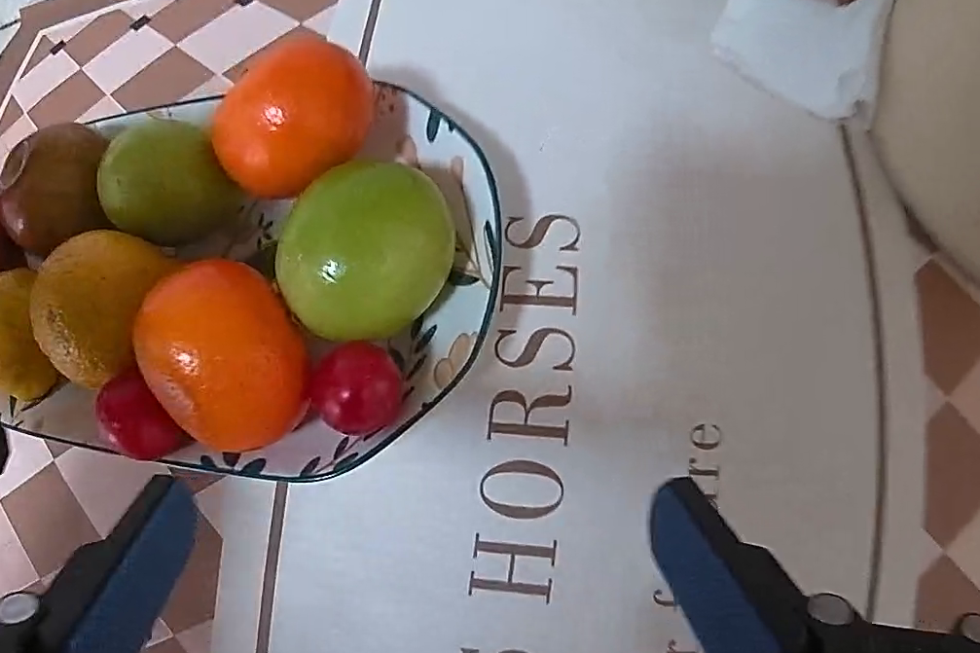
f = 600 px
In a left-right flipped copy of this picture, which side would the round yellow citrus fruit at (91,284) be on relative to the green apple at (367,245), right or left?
Right.

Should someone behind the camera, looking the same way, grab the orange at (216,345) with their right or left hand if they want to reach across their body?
Right.

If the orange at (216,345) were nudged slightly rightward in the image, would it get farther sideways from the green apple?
No.

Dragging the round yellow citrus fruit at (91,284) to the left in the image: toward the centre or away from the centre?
Away from the centre.

